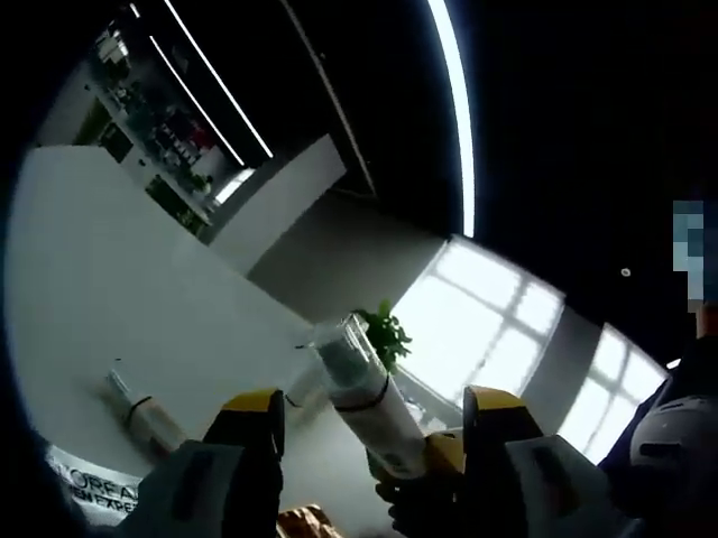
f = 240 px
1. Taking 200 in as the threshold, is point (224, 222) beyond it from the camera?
no
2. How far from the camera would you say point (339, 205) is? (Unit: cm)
That's 379.7 cm.
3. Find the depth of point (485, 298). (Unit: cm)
Roughly 249.1 cm.
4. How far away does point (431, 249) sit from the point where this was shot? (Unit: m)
It's about 2.887 m away.
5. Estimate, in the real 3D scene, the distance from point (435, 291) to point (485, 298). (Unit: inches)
They're about 23.3 in apart.
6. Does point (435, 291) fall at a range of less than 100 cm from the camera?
no
